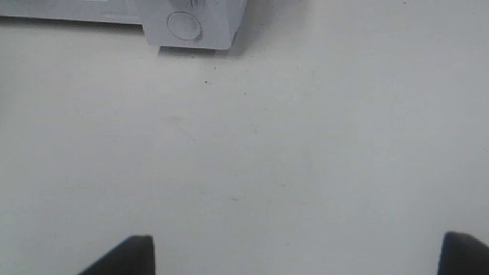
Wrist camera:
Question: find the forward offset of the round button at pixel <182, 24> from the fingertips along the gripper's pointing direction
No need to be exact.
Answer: about 42 centimeters

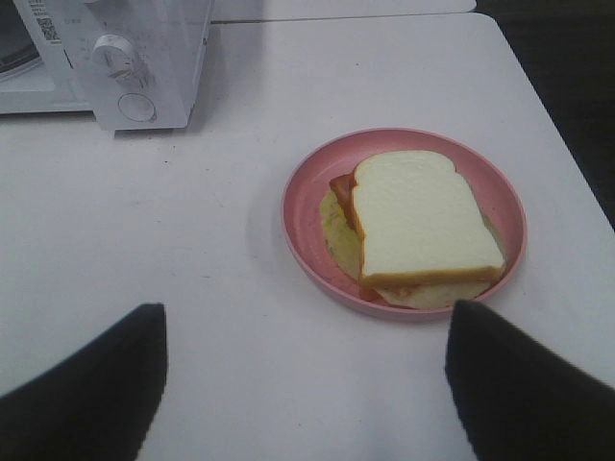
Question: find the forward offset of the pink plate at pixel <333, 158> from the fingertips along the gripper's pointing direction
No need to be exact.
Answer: about 37 centimeters

